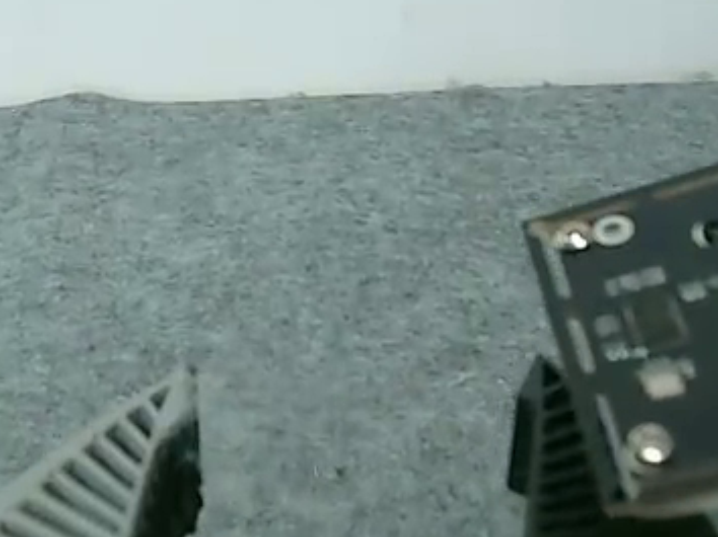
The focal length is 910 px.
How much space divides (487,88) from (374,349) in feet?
0.603

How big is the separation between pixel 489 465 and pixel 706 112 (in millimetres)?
236

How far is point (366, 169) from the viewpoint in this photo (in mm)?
400

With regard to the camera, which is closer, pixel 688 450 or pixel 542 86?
pixel 688 450

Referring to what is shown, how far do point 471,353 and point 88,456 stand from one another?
231mm

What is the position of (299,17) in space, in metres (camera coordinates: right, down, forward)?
(-0.027, -0.115, 0.413)

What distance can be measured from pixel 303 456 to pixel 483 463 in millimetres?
56

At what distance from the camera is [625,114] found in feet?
1.432

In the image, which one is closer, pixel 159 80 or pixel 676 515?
pixel 676 515

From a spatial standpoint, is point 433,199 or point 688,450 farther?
point 433,199

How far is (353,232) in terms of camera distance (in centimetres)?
36.9

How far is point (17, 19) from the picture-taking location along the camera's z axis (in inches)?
15.63

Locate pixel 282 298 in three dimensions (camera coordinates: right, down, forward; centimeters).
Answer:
(-2.8, 1.1, 33.9)

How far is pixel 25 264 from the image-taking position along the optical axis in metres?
0.348

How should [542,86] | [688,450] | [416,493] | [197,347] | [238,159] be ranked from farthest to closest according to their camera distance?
[542,86] → [238,159] → [197,347] → [416,493] → [688,450]

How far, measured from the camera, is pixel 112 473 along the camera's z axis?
0.100 metres

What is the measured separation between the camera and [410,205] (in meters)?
0.382

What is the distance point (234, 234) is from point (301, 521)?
0.134m

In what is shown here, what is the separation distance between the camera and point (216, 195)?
0.382m

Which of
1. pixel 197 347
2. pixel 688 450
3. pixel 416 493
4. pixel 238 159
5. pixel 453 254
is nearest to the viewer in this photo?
pixel 688 450

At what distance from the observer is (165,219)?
0.370 meters

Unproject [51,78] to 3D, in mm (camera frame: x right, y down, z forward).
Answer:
(-144, -90, 420)

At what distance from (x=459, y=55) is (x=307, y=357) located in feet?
0.625
